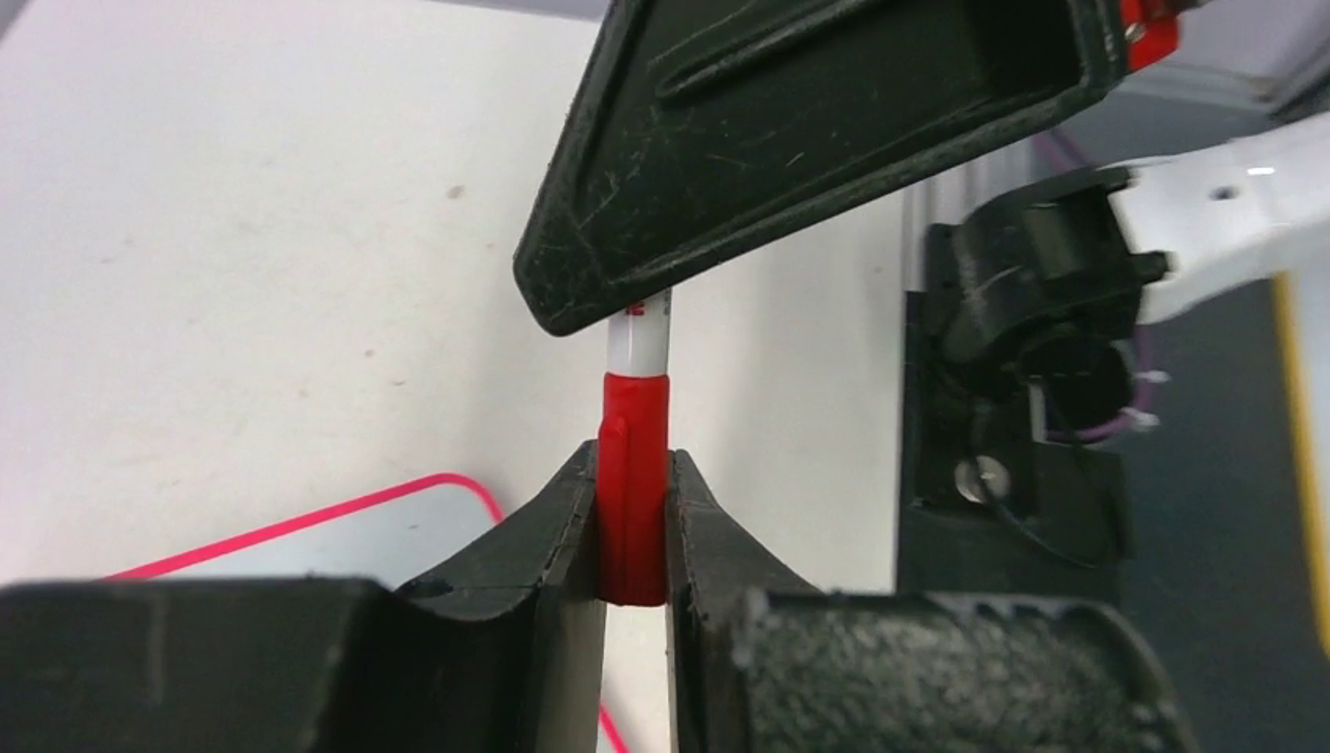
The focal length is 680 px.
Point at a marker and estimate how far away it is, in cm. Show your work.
Pixel: (634, 424)
Endpoints: (600, 447), (667, 448)
Size in pixels = √((667 - 600)² + (448 - 447)²) = 67 px
Real size ≈ 1.1 cm
Depth = focal length · real size / size in pixels = 680 · 1.1 / 67 = 11.2 cm
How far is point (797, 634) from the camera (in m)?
0.033
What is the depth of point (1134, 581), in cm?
38.7
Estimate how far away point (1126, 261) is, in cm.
29.2
